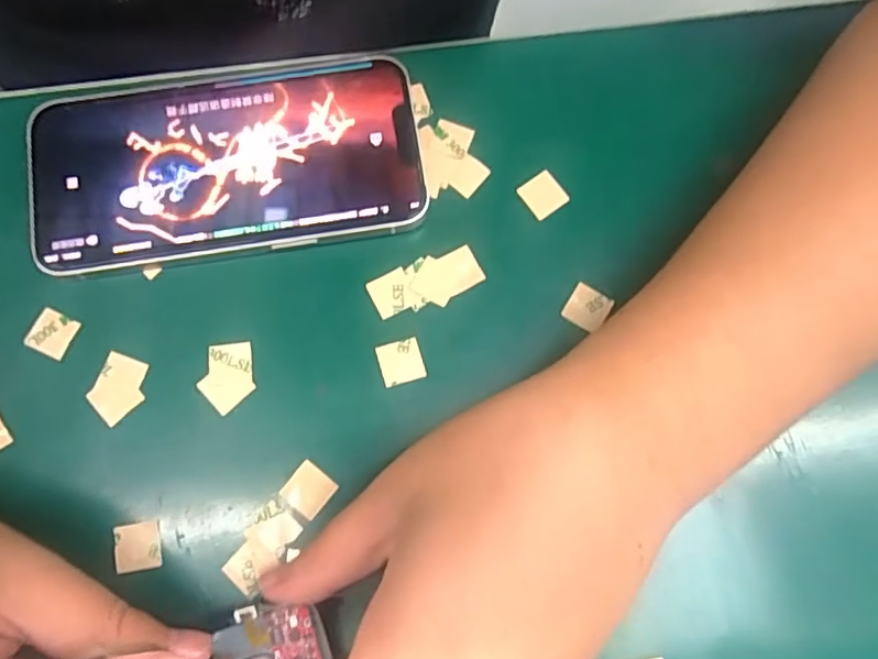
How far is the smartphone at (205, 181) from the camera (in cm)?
23.7
